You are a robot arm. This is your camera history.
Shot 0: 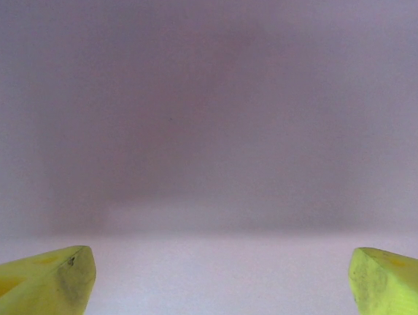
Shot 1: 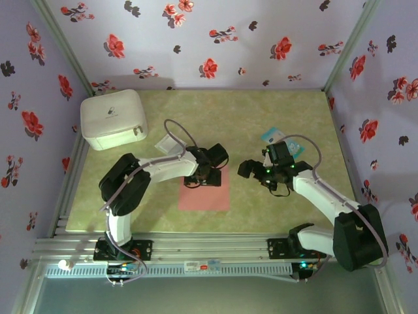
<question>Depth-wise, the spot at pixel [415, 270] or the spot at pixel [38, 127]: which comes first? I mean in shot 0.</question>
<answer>The spot at pixel [415, 270]</answer>
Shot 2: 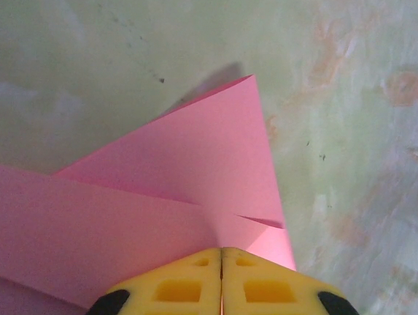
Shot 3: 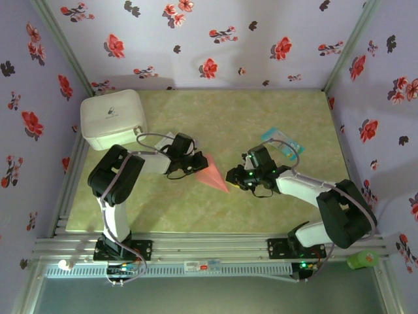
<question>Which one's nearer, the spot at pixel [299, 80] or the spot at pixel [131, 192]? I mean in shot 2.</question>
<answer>The spot at pixel [131, 192]</answer>
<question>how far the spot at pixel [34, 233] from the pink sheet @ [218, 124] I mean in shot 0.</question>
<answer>3 inches</answer>
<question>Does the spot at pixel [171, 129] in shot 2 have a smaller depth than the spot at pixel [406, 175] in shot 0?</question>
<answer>Yep</answer>
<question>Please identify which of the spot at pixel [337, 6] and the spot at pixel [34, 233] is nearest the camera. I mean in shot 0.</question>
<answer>The spot at pixel [337, 6]</answer>
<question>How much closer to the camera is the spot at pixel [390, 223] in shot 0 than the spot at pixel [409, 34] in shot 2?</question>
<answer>3 inches</answer>
